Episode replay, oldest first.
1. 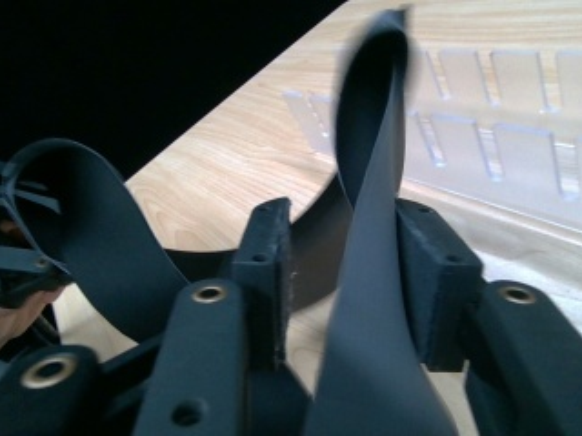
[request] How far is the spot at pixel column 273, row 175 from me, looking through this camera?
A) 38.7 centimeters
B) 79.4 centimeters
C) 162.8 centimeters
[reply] A) 38.7 centimeters
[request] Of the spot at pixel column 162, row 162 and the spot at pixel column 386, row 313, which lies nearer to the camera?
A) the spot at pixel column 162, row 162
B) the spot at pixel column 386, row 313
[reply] B) the spot at pixel column 386, row 313
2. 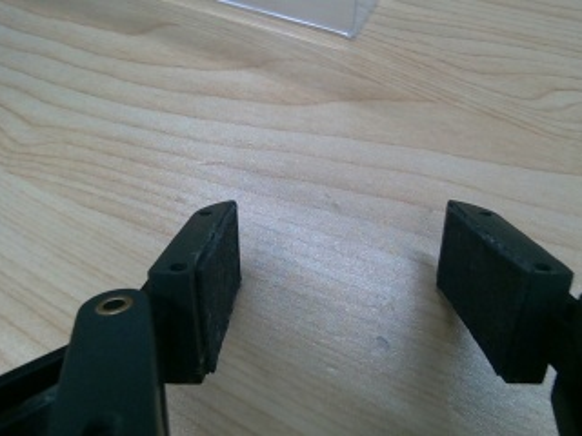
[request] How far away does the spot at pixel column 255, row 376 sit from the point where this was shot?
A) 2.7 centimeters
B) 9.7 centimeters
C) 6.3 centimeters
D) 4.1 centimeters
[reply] B) 9.7 centimeters
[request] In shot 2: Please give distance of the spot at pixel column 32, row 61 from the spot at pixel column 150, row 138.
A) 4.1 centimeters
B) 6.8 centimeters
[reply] B) 6.8 centimeters
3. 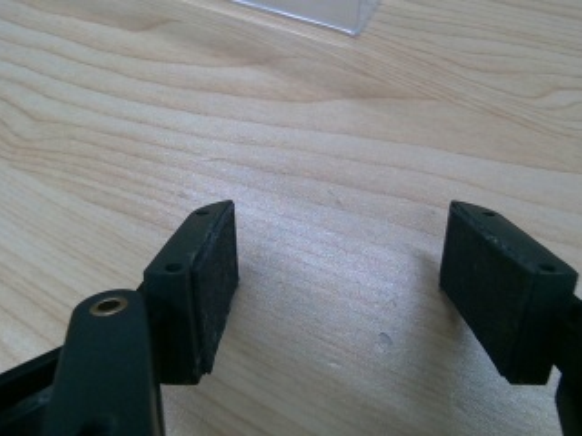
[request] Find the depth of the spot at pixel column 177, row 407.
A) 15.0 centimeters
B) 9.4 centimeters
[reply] B) 9.4 centimeters
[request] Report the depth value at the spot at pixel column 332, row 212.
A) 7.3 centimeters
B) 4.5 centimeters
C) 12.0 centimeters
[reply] C) 12.0 centimeters
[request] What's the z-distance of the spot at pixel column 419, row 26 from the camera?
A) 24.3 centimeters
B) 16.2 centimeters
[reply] B) 16.2 centimeters
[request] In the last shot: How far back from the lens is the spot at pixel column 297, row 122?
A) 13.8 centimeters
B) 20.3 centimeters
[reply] A) 13.8 centimeters
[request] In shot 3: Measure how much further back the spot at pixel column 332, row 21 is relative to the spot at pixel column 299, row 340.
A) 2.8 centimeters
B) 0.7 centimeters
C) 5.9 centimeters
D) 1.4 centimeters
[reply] C) 5.9 centimeters
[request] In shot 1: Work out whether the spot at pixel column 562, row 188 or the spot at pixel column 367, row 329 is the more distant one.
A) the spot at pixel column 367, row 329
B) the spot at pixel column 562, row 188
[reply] B) the spot at pixel column 562, row 188
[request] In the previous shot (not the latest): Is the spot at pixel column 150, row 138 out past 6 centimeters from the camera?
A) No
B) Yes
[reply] B) Yes
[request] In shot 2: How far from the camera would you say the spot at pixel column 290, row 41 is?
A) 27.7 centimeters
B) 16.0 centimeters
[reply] B) 16.0 centimeters
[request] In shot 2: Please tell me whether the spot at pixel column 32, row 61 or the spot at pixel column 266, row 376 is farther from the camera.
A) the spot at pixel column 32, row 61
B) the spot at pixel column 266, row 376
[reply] A) the spot at pixel column 32, row 61
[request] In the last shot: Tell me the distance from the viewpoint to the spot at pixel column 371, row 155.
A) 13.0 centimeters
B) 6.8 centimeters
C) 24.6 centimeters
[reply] A) 13.0 centimeters
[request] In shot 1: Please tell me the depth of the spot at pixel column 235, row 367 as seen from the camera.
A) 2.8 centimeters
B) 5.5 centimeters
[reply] B) 5.5 centimeters
